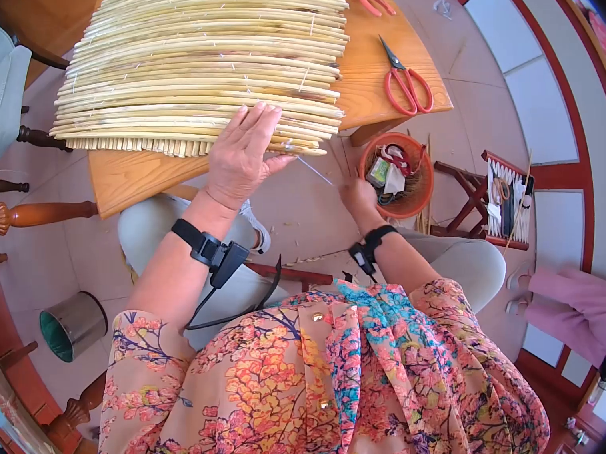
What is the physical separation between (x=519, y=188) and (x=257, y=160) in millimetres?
852

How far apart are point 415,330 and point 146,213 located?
0.376 m

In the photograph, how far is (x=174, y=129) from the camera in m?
0.287

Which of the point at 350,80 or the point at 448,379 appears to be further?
the point at 350,80

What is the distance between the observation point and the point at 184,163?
304 millimetres

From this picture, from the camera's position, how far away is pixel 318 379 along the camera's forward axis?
179 mm

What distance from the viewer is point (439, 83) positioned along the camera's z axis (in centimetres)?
33.4

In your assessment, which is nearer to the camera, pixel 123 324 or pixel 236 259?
pixel 123 324

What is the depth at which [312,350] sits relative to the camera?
204mm

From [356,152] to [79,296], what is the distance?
49.60 inches

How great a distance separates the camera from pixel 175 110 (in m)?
0.280

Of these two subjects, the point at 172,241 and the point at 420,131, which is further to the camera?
the point at 420,131

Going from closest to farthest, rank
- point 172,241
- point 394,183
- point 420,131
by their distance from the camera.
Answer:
point 172,241
point 394,183
point 420,131

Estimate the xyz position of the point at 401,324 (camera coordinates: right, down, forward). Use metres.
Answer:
(0.096, 0.094, 0.212)

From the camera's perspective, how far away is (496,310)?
1.003 m

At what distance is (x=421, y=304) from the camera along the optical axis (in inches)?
11.78

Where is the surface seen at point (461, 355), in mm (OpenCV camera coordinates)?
(154, 122, 175)

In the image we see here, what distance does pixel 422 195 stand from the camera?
0.755m

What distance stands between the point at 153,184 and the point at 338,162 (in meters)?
0.600

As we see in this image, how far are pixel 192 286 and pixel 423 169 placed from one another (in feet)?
2.497

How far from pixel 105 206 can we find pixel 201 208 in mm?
184

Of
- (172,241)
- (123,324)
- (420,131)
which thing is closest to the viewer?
(123,324)

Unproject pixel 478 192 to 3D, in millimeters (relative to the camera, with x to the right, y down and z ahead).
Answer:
(624, -122, 701)
